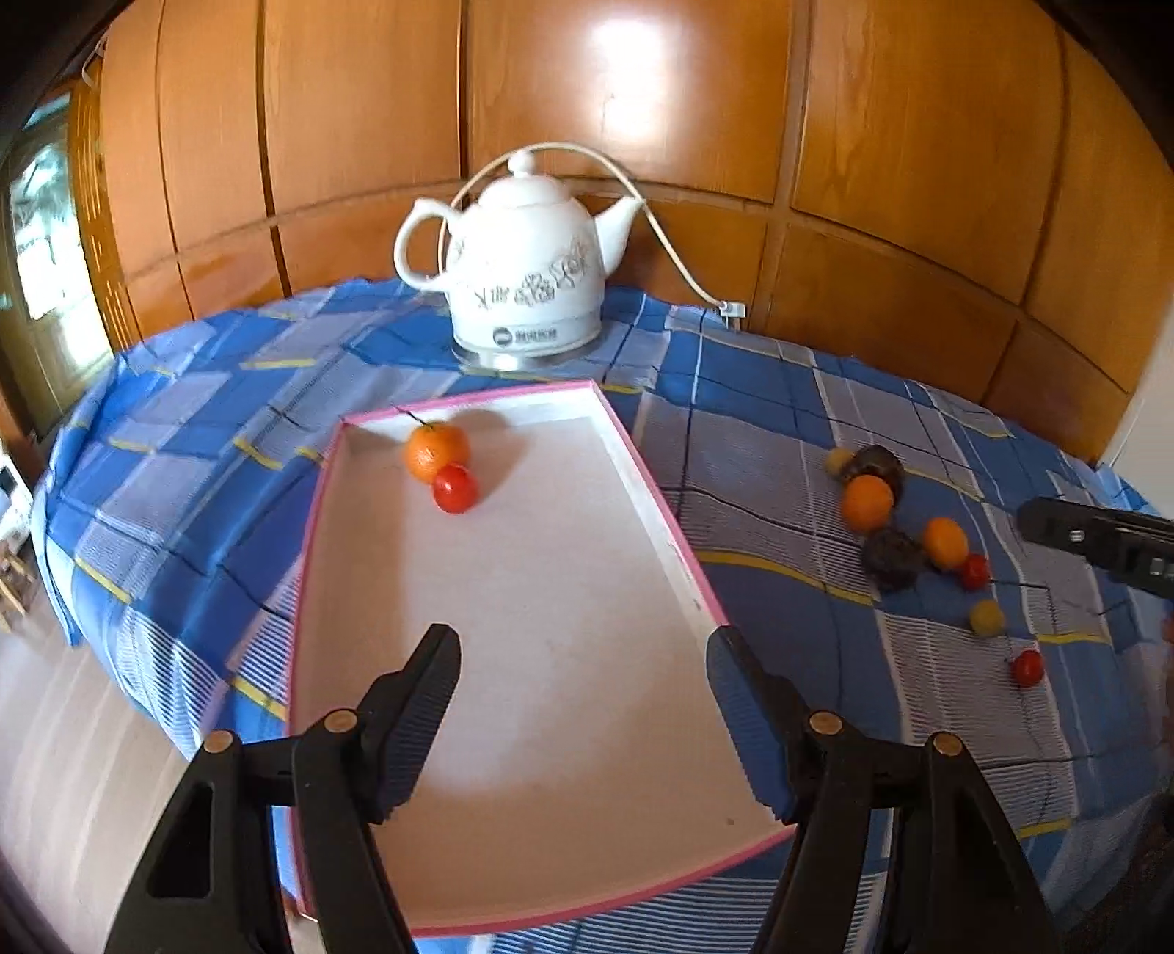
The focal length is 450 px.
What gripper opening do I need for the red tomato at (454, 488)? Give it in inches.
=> approx. 1 inch
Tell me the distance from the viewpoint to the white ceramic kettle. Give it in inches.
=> approx. 13 inches
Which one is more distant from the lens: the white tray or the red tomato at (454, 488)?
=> the red tomato
